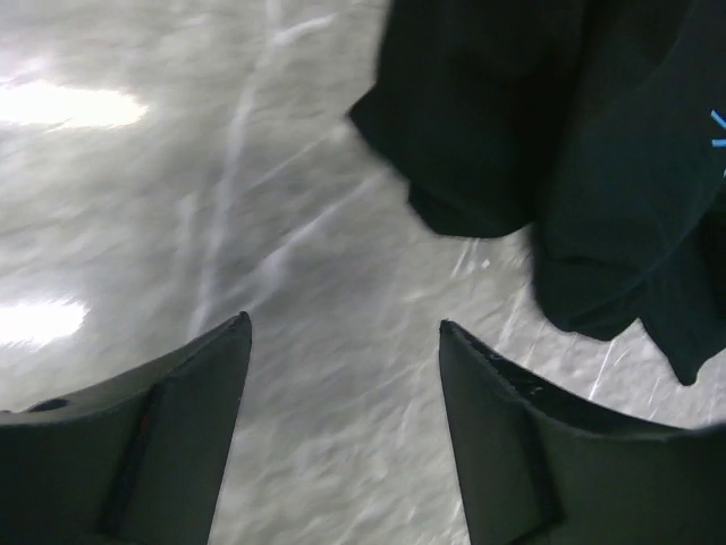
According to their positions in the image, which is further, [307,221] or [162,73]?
[307,221]

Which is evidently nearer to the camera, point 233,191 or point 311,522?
point 233,191

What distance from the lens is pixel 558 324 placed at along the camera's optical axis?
275 millimetres

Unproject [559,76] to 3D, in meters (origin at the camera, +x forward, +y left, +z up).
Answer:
(0.210, -0.095, 0.095)

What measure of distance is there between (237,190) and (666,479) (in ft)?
0.568

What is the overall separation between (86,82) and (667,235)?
27.1 cm

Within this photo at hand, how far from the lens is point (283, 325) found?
0.208 meters

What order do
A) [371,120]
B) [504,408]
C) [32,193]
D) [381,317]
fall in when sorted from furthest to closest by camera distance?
[381,317]
[371,120]
[32,193]
[504,408]

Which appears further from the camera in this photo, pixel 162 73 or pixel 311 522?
pixel 311 522

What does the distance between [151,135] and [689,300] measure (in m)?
0.376

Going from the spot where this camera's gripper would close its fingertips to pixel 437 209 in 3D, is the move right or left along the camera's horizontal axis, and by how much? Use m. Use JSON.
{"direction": "right", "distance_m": 0.043}

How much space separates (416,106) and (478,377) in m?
0.133

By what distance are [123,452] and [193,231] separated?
0.124 m

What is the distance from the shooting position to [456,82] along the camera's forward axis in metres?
0.189

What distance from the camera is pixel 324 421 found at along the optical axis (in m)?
0.230

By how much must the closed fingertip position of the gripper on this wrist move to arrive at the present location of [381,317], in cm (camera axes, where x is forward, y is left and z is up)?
(8.0, -1.6, -0.4)

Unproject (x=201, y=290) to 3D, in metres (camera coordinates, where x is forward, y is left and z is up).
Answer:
(0.189, 0.068, -0.006)

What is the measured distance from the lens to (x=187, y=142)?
0.567 ft

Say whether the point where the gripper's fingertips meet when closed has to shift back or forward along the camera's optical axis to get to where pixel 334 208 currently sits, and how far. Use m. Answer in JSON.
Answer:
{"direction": "forward", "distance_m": 0.055}

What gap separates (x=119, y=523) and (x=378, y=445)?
7.47 inches

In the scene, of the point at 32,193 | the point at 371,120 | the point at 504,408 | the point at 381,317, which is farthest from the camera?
the point at 381,317

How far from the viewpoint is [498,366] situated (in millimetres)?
101

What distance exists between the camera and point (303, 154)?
0.193m

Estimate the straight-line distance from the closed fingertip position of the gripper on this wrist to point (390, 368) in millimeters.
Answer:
99

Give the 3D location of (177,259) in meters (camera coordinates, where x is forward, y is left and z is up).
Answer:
(0.181, 0.075, 0.007)

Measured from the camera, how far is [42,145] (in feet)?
0.505

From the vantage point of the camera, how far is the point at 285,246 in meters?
0.199
